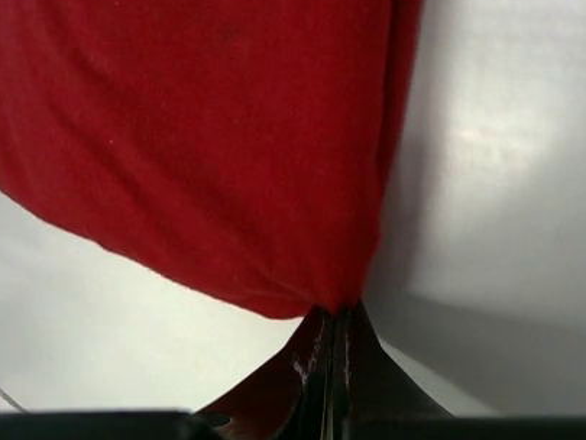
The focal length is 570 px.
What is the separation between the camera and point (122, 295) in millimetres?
234

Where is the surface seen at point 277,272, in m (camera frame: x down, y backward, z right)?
(0.013, -0.147, -0.004)

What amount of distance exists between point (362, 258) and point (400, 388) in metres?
0.047

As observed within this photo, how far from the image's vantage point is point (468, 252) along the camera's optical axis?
4.56 inches

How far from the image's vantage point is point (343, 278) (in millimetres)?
131

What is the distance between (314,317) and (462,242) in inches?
1.43

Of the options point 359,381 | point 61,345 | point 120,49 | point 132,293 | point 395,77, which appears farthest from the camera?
point 61,345

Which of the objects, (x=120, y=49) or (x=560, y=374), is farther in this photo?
(x=120, y=49)

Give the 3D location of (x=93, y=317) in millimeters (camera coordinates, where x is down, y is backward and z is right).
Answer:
(43, -261, -87)

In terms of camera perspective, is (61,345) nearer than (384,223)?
No

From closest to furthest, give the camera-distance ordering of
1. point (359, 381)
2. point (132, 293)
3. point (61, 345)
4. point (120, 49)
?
point (359, 381)
point (120, 49)
point (132, 293)
point (61, 345)

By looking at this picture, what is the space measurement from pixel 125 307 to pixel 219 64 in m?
0.130

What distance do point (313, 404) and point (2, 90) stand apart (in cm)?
19.0

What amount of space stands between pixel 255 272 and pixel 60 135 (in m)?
0.089

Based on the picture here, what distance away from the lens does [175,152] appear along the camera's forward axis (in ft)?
0.524

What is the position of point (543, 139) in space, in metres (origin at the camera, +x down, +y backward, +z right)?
(-0.014, -0.097, 0.044)

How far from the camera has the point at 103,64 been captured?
168 mm

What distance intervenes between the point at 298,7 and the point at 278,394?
0.246 ft

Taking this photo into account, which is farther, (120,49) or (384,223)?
(120,49)

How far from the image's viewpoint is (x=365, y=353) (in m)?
0.102

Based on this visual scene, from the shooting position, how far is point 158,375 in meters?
0.238

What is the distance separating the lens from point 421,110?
0.110 meters

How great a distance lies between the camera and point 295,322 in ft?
0.539
